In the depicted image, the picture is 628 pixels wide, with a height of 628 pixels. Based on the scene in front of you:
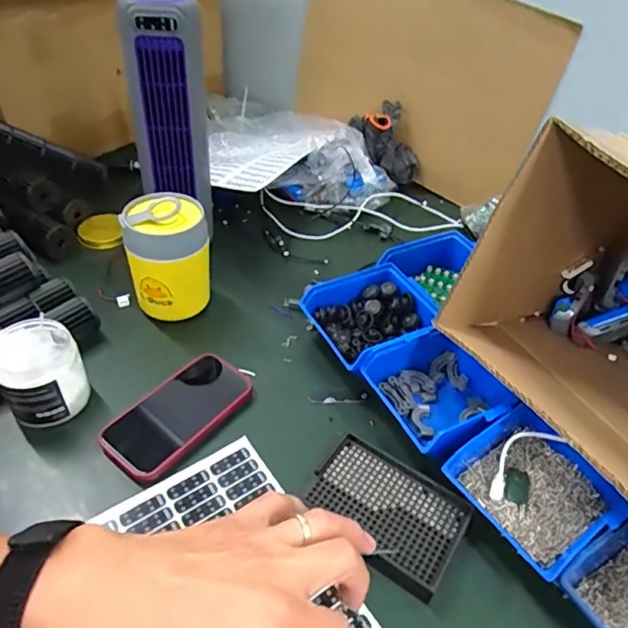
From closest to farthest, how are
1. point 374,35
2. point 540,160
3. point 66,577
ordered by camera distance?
point 66,577 < point 540,160 < point 374,35

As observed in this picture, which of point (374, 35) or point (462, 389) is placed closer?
point (462, 389)

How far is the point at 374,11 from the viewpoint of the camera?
0.82 meters

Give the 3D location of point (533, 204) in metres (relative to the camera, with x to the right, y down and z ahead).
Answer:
(0.206, -0.102, 0.487)

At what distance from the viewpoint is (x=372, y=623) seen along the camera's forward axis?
405 mm

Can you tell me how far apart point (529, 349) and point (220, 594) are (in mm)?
448

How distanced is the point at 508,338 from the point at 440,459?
17.4cm

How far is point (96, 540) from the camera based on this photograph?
266 millimetres

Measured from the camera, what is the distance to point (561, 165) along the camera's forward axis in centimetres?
47.1

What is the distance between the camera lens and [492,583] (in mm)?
431

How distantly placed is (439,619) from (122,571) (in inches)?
10.52

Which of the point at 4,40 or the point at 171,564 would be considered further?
the point at 4,40

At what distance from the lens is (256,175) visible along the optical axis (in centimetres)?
75.7

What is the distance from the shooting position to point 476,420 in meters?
0.48

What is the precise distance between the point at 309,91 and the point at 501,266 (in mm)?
624

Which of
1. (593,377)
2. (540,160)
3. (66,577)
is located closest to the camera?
(66,577)

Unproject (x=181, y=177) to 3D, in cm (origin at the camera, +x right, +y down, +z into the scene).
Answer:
(-17.3, -18.0, 68.2)

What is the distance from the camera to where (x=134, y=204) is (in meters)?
0.59

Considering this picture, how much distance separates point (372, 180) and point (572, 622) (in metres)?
0.64

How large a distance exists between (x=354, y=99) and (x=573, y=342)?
1.841 feet

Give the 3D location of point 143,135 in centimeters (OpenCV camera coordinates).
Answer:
(-21.6, -22.5, 65.8)

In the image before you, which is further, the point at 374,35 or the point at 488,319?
the point at 374,35

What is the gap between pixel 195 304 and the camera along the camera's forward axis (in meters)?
0.64
